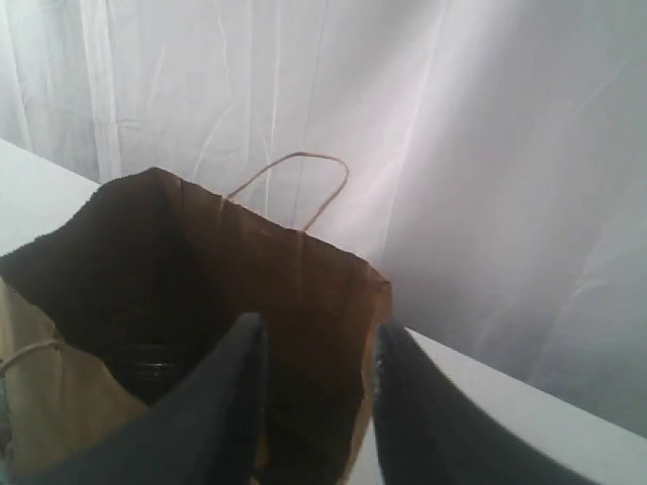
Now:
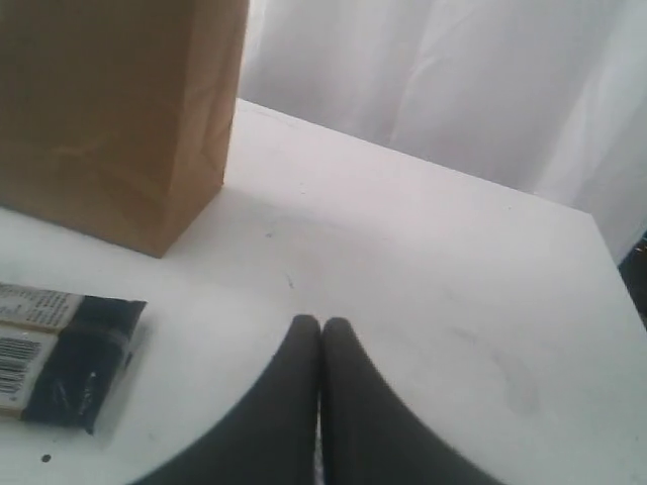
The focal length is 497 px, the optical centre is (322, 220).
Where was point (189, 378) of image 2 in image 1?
out of view
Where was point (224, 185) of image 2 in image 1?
out of view
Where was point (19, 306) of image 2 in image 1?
out of view
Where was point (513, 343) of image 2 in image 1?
out of view
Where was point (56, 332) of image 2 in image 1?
out of view
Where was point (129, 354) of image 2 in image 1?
out of view
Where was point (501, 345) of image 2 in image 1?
out of view
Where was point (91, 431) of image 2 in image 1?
out of view
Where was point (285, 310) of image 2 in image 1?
out of view
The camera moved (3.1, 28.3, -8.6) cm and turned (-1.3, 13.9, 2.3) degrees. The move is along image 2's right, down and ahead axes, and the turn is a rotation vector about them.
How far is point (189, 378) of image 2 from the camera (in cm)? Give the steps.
Same point in image 1: out of view, so can't triangulate
Depth: about 31.9 cm
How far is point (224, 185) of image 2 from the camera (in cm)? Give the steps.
Same point in image 1: out of view, so can't triangulate
Depth: about 53.4 cm
